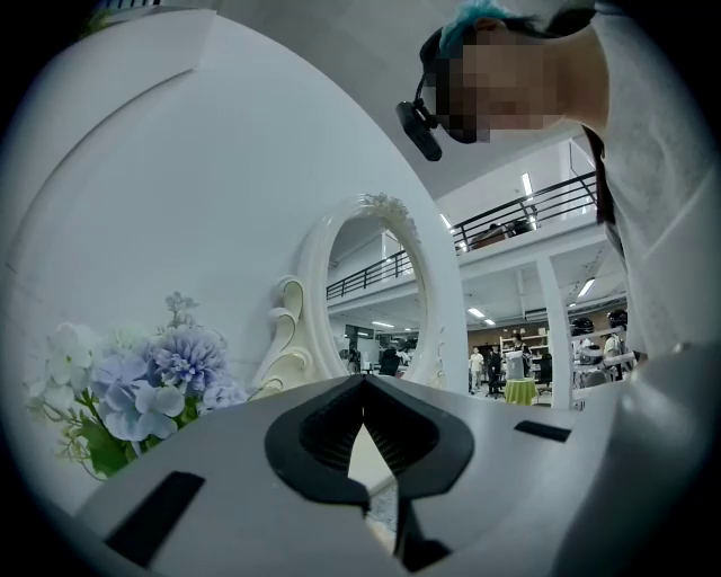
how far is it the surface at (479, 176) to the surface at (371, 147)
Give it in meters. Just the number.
4.26
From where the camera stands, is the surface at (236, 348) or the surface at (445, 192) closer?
surface at (236, 348)
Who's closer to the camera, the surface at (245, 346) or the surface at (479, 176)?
surface at (245, 346)
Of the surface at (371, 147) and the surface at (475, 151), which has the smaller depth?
surface at (371, 147)
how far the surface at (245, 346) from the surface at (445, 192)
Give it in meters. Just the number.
5.14
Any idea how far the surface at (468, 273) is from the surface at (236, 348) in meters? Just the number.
3.38
